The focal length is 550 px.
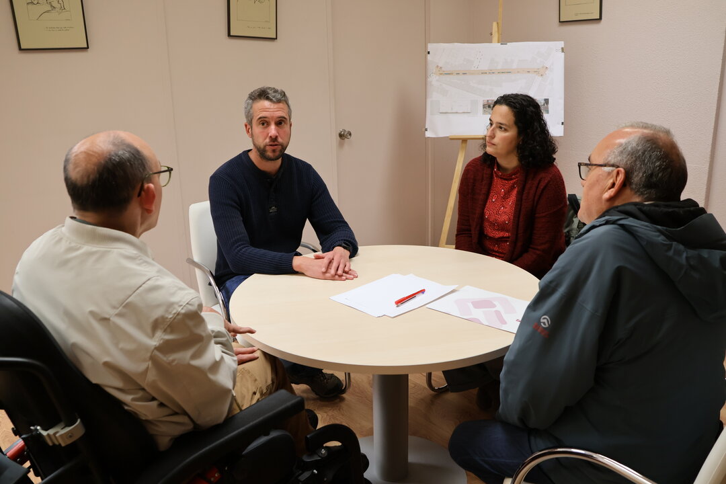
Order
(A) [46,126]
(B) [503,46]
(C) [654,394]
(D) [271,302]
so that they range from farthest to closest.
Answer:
1. (B) [503,46]
2. (A) [46,126]
3. (D) [271,302]
4. (C) [654,394]

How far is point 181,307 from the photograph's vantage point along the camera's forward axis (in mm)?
1062

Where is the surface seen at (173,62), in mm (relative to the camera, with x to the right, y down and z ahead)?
(-1085, -1023, 3119)

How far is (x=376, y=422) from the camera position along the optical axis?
1926mm

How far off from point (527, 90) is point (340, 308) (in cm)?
229

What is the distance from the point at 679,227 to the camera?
1.16 metres

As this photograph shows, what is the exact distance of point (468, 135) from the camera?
349 centimetres

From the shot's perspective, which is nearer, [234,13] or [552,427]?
[552,427]

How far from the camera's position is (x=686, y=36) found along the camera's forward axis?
3.04 metres

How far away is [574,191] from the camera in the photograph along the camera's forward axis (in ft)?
12.4

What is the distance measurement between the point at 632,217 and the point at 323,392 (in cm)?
171

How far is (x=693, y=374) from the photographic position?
3.78 ft

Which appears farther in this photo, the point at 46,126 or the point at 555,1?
the point at 555,1

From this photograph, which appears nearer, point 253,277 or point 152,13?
point 253,277

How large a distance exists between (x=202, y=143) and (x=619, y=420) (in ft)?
9.11

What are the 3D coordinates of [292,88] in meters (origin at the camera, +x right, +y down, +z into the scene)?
(-0.45, -0.99, 3.53)

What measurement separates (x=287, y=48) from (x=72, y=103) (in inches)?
51.3

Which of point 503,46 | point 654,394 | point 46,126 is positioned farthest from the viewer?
point 503,46

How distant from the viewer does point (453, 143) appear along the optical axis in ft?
14.1

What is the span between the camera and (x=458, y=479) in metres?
1.99

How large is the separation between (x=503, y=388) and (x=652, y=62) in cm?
273

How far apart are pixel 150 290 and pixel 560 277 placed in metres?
0.85

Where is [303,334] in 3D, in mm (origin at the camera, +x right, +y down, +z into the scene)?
(-166, 259, 1528)
